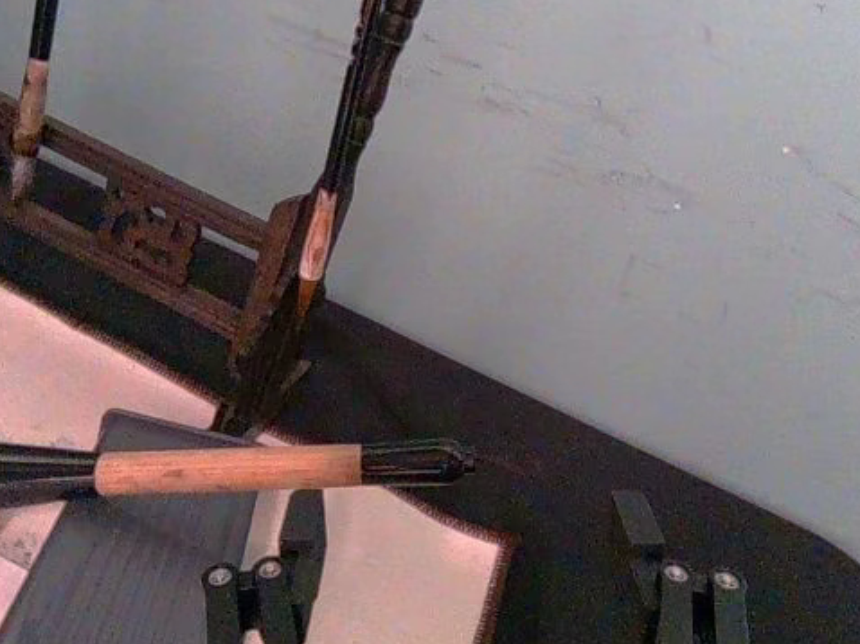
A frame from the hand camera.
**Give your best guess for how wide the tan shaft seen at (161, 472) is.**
Something like 1.3 centimeters.

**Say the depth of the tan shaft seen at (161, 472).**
Around 21.8 centimeters.

